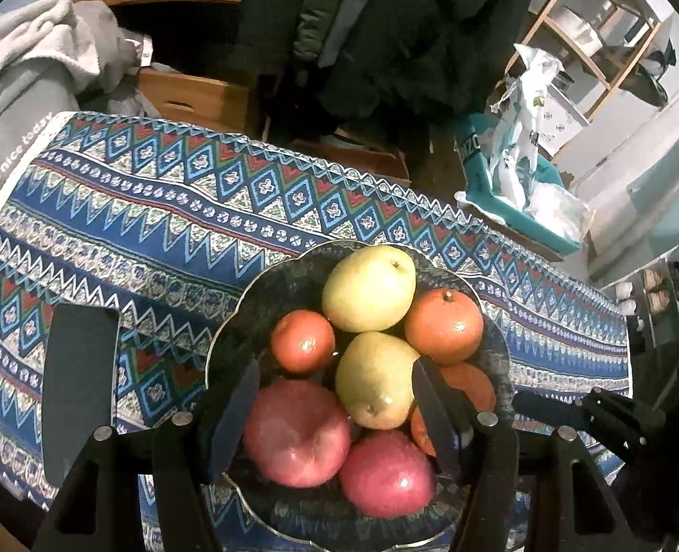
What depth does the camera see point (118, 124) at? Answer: about 22.2 centimeters
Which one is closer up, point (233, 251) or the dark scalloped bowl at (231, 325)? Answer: the dark scalloped bowl at (231, 325)
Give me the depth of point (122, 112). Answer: about 44.7 centimeters
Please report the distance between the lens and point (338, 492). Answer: about 18.3 centimeters
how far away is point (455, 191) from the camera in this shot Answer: about 49.6 centimeters
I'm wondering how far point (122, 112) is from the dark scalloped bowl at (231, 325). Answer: about 64.0 centimeters
